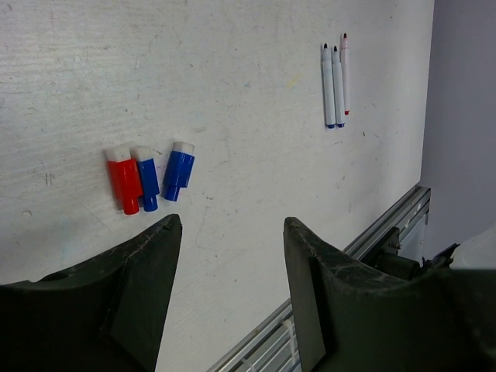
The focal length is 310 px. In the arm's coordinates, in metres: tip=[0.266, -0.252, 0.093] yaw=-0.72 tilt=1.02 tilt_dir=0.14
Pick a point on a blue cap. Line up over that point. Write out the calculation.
Blue cap: pixel (146, 179)
Going straight down, the gripper lands at: (157, 201)
Offset right in the image ~ -0.009 m
Offset up in the image ~ 0.016 m
Image right, in the arm's axes = (cos(yaw), sin(yaw)) = (cos(-0.72), sin(-0.72)) = (0.752, -0.659)
Image up, in the arm's axes = (-sin(yaw), cos(yaw)) = (0.659, 0.752)
Move = offset right * image right + offset up * image up = -0.009 * (0.752, -0.659) + 0.016 * (0.659, 0.752) = (0.004, 0.018) m
Target = tip + move = (0.266, -0.252) + (0.004, 0.018) = (0.270, -0.234) m
Length of the move = sqrt(0.004**2 + 0.018**2) = 0.018 m
Lined up already (within 0.02 m)? 0.018 < 0.02, so yes
